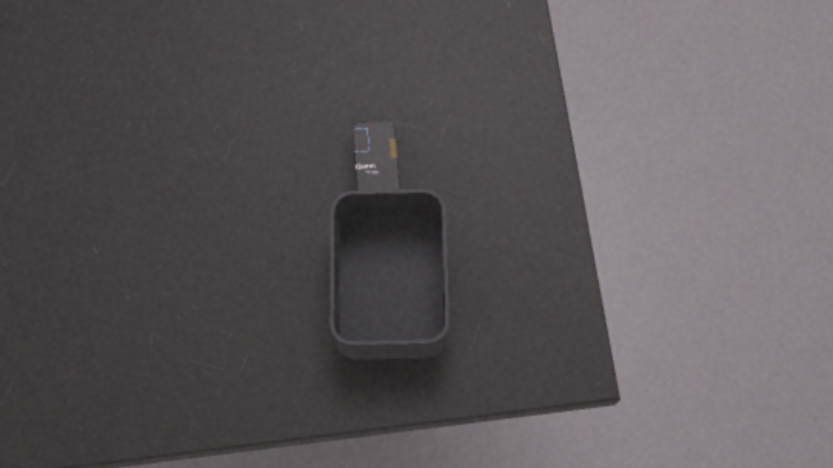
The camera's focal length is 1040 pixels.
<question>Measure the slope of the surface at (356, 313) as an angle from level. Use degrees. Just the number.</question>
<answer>0</answer>
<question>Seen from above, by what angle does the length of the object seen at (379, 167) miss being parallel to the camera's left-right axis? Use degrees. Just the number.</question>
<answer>85</answer>
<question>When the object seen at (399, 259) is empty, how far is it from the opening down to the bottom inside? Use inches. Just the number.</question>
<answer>2</answer>
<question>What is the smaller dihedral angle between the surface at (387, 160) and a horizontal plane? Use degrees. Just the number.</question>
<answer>0</answer>
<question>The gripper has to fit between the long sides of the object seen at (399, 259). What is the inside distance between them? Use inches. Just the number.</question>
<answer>3</answer>
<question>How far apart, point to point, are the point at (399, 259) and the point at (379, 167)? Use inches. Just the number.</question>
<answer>3</answer>
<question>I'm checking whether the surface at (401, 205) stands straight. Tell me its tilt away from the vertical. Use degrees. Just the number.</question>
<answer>0</answer>
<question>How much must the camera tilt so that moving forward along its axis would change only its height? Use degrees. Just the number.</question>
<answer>19</answer>
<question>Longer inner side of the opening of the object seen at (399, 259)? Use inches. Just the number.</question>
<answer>5</answer>
